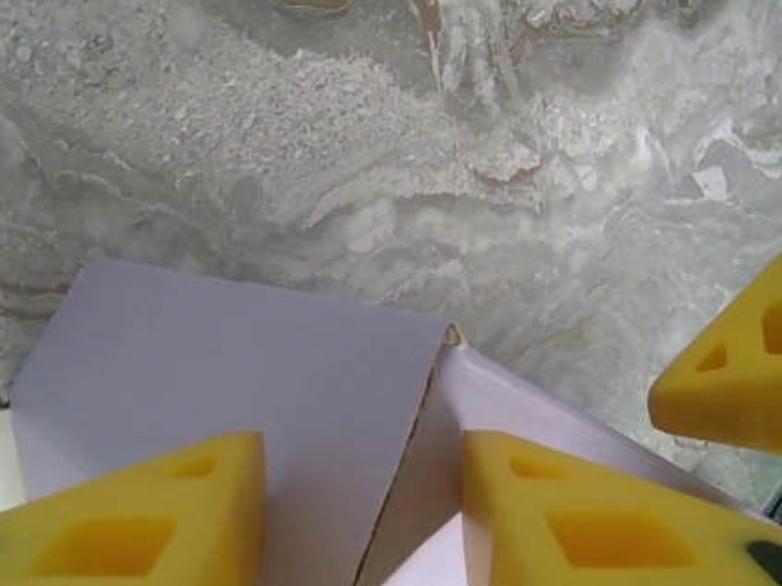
Along the approach vector, what's the offset from the TCP to the paper box at <152, 361>? Roughly is fine.
About 4 centimeters
Which side would I find the paper box at <152, 361> on relative to my fingers, left or right?
Left
